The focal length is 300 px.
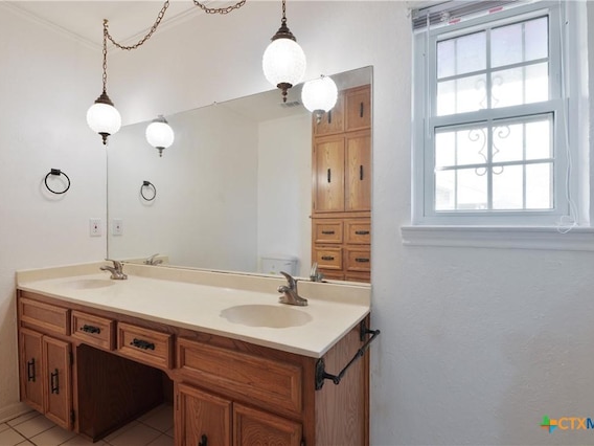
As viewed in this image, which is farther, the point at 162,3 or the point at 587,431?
the point at 162,3

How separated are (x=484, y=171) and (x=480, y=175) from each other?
2 centimetres

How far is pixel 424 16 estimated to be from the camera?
1228 mm

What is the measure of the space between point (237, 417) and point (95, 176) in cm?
202

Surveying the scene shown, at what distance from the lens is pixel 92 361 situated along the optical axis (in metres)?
1.61

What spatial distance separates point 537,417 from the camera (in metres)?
1.05

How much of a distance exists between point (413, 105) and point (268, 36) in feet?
2.80

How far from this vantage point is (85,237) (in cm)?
214

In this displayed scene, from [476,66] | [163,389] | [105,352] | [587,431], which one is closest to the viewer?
[587,431]

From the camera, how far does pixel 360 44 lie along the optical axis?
4.37 feet

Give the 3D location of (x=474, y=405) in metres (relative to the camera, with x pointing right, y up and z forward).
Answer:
(0.67, -0.68, 1.14)

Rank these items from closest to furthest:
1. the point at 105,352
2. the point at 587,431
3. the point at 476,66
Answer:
the point at 587,431, the point at 476,66, the point at 105,352

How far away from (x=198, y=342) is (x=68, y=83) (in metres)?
2.08

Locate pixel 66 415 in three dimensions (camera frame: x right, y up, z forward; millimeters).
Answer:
(-1208, -1005, 1563)

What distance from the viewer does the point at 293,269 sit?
1529 mm

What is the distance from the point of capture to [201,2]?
66.9 inches

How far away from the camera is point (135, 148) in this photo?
215cm

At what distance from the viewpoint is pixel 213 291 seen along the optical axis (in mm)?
1632

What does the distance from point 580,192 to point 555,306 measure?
0.40 meters

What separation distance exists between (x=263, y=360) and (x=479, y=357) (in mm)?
807

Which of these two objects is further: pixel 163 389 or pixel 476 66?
pixel 163 389

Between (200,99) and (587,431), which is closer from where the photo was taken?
(587,431)

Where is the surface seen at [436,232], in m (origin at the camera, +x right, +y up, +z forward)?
(0.55, -0.04, 1.18)
